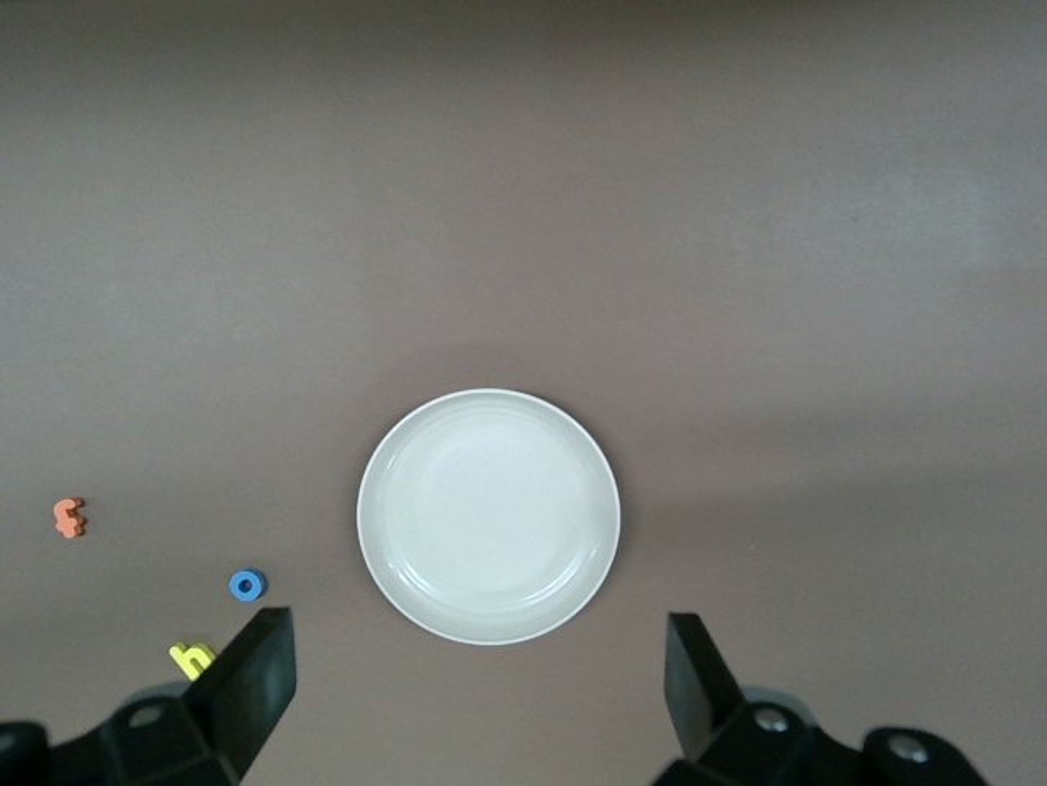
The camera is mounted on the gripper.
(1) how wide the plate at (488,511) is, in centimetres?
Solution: 19.9 cm
